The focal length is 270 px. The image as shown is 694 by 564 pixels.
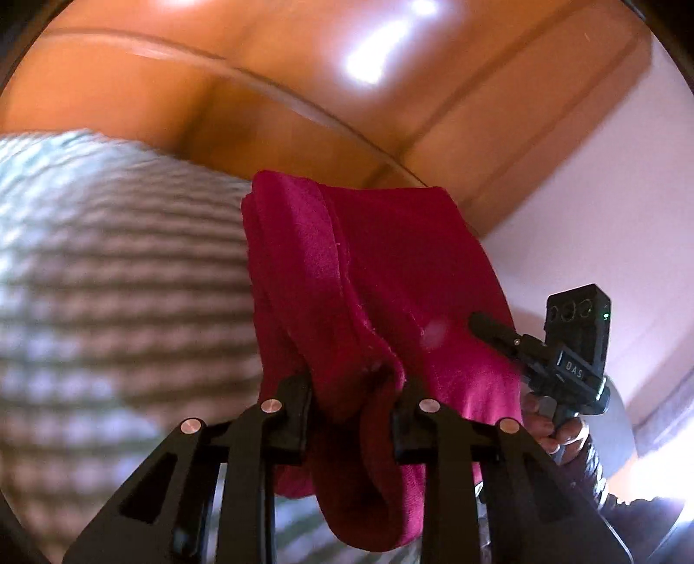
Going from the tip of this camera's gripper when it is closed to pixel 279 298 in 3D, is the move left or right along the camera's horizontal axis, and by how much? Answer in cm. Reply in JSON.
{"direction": "left", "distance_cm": 2.8}

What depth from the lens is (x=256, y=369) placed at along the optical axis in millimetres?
199

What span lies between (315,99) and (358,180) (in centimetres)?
22.2

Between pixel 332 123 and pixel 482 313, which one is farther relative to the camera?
pixel 332 123

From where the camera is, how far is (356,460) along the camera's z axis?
0.301ft

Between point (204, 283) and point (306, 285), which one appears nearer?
point (306, 285)

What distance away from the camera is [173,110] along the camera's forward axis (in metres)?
0.253

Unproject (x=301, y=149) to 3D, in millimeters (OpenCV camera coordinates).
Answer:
(-79, -251, 420)

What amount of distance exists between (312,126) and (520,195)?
3.129 feet

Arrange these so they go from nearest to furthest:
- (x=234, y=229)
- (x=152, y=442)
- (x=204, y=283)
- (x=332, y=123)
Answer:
(x=152, y=442) → (x=204, y=283) → (x=234, y=229) → (x=332, y=123)

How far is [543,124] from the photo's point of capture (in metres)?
0.547

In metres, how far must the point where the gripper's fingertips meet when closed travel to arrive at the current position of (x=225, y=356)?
0.110

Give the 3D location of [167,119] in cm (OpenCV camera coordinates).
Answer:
(-25.6, -24.8, 25.8)

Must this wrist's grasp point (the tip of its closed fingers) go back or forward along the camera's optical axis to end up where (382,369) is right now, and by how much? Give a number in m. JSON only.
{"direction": "back", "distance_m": 0.043}

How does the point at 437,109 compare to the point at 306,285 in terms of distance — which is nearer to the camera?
the point at 306,285

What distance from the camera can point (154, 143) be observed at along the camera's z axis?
0.905 ft

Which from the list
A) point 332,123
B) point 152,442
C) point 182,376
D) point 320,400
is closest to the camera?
point 320,400

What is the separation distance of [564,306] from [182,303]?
357 millimetres

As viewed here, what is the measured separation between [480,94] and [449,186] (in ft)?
0.973

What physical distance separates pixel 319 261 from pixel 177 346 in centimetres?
13.4

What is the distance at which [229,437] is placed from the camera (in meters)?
0.066

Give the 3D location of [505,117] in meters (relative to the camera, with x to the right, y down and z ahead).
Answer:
(0.418, -0.459, 0.498)

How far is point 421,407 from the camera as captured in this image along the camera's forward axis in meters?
0.077

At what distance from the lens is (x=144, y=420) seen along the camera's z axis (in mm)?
119

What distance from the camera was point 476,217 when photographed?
89.9cm

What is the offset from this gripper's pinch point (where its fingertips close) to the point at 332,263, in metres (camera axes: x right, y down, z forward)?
(-0.006, -0.047, -0.015)

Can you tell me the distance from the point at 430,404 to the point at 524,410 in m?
0.198
